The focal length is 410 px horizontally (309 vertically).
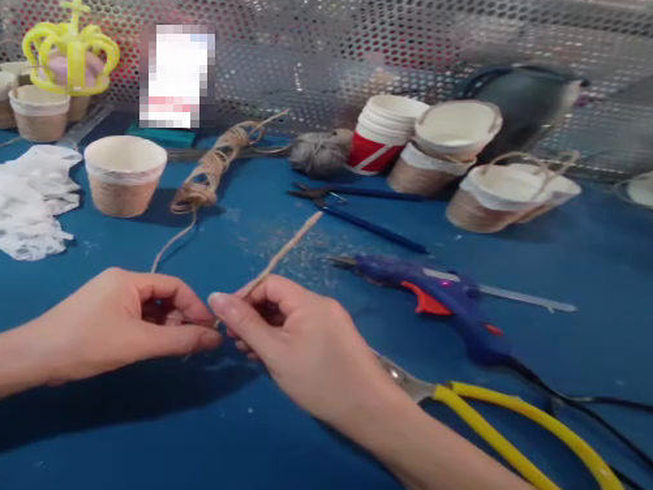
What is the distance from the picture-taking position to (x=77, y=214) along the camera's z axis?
0.345 m

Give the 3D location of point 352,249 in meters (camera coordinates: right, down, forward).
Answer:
(0.020, 0.004, 0.443)

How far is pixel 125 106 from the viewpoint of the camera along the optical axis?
0.517 metres

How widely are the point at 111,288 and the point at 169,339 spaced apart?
4.8cm

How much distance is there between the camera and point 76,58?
35.7 cm

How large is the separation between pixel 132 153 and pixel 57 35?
0.245 metres

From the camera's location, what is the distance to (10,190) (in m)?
0.302

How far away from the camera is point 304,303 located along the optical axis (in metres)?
0.249

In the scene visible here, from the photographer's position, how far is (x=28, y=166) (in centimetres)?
32.4

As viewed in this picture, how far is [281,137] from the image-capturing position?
1.886 ft

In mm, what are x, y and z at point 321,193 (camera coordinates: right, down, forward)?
(-8, -79, 506)

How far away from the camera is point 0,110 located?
37.0 cm

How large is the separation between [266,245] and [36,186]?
230 mm

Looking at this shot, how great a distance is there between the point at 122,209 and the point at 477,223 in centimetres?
37.2

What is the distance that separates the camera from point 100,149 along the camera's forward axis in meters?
0.310

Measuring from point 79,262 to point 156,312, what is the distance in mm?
114

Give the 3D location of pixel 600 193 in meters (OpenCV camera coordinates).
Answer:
(0.352, -0.105, 0.736)
